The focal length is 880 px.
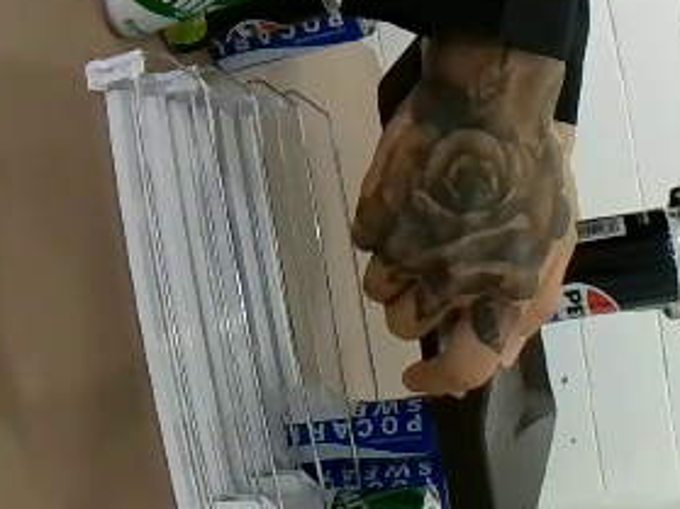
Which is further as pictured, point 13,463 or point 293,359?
point 293,359

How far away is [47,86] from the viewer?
0.505 m

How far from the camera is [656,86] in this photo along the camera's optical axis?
1.950 meters

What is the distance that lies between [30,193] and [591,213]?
1.708m

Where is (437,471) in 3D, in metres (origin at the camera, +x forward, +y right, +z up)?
(0.695, 0.077, -0.174)

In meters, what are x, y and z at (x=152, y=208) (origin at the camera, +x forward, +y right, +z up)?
(0.589, -0.127, 0.032)

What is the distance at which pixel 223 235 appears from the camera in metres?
0.680

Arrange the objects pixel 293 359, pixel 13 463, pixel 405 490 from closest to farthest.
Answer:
pixel 13 463 → pixel 405 490 → pixel 293 359

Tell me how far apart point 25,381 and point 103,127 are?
7.18 inches

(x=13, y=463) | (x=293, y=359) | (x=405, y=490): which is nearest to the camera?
(x=13, y=463)

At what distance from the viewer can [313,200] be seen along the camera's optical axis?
2.908 ft

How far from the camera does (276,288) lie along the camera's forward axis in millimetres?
760

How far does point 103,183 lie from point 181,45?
0.511ft

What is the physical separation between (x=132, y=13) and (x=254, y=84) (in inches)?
9.05

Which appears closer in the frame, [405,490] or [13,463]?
[13,463]

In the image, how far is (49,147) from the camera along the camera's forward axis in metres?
0.503

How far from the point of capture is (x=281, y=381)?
73.5cm

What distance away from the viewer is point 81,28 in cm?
54.6

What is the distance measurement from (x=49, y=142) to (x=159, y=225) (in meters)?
0.115

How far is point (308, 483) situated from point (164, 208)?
0.225m

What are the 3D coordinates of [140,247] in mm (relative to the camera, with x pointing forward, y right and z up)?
(566, -130, 6)

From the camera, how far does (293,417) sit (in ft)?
2.390

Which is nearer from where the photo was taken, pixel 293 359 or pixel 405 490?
pixel 405 490
